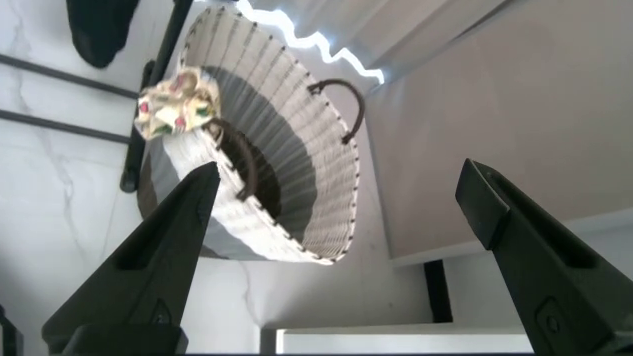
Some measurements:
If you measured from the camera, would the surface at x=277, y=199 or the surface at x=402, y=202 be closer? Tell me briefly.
Should be the surface at x=277, y=199.

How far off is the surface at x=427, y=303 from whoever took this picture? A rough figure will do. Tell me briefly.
About 4 ft.

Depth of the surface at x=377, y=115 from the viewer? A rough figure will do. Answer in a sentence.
The camera is 5 ft from the surface at x=377, y=115.

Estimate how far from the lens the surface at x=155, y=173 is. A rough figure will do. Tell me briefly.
Roughly 2 ft.

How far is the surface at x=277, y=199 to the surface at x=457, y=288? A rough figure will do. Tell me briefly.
Straight line: 3 ft.

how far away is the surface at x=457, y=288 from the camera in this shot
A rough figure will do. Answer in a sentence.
It's roughly 4 ft from the lens.

